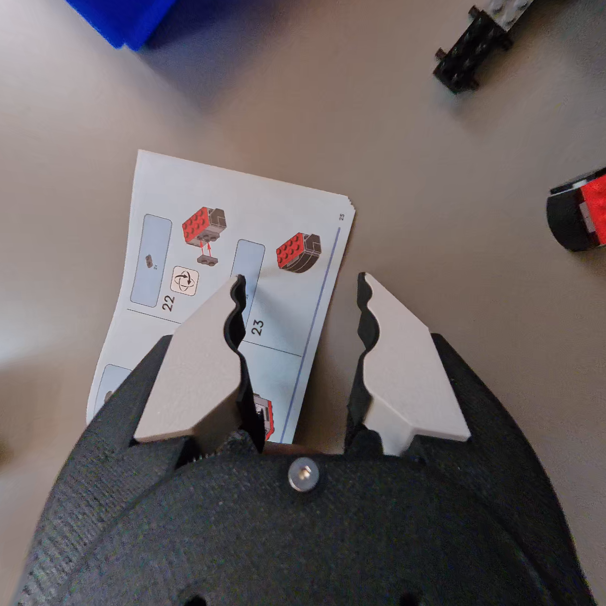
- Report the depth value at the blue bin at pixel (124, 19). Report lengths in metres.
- The camera is 0.111 metres from the blue bin at pixel (124, 19).
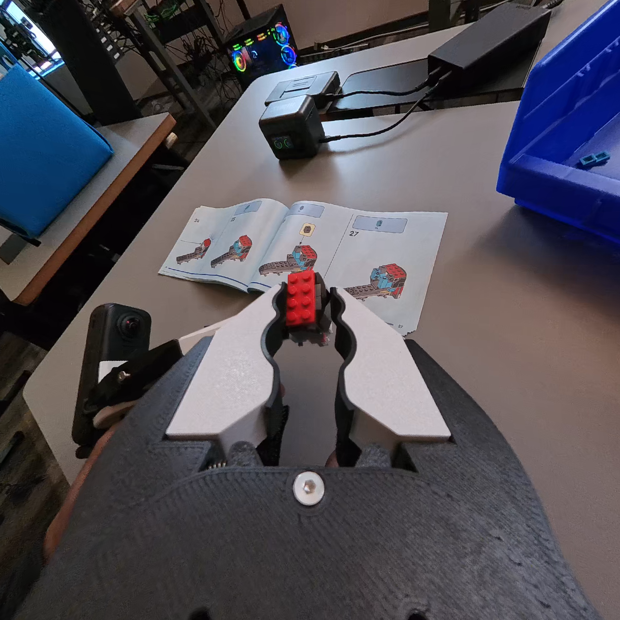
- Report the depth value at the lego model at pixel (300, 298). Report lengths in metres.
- The camera is 0.143 metres from the lego model at pixel (300, 298).
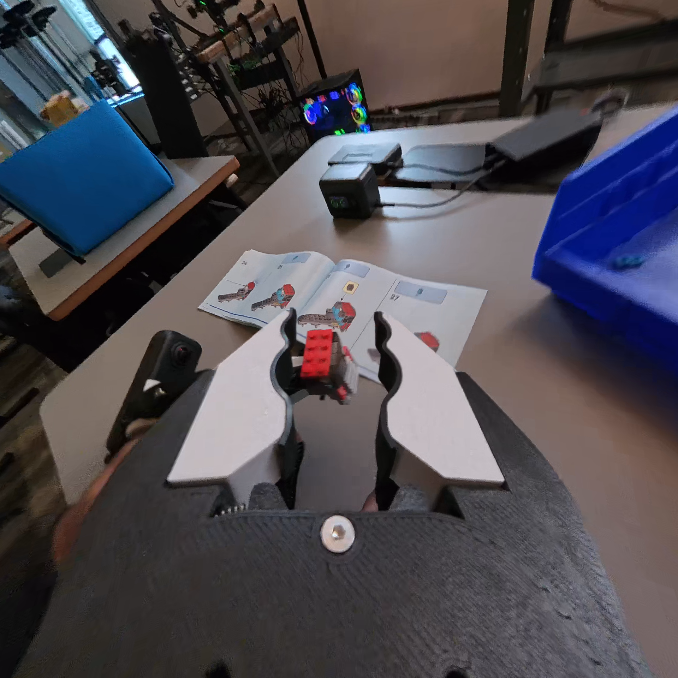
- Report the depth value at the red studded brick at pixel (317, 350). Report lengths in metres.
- The camera is 0.171 metres from the red studded brick at pixel (317, 350).
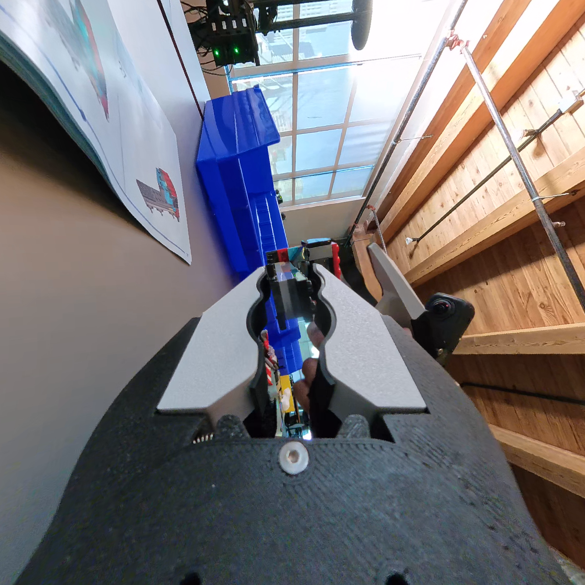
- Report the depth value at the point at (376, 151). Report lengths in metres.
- The camera is 3.714 metres from the point at (376, 151).
